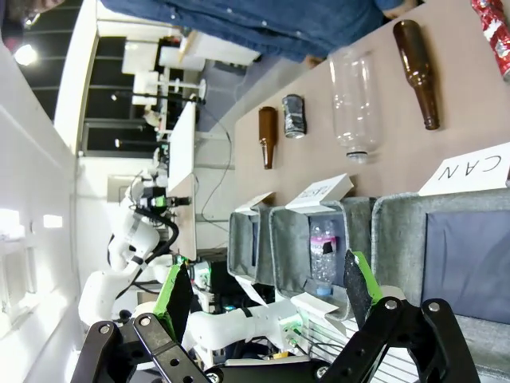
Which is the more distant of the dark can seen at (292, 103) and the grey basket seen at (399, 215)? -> dark can
